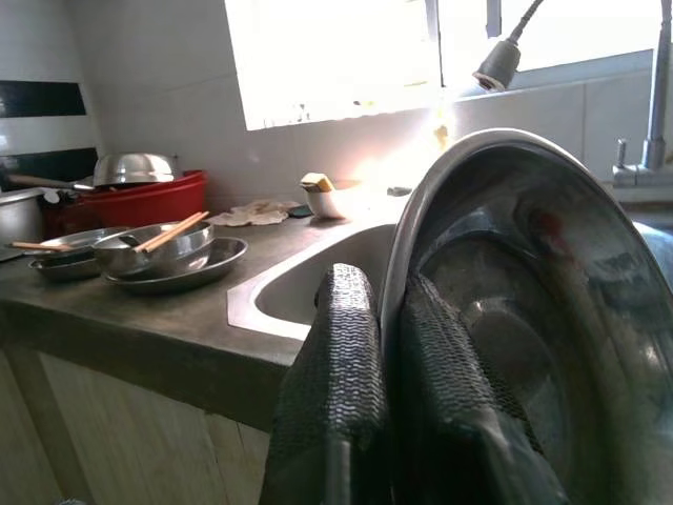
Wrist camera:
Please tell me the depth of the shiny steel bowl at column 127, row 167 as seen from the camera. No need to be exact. 36 in.
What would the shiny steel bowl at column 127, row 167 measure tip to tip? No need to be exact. 7 in.
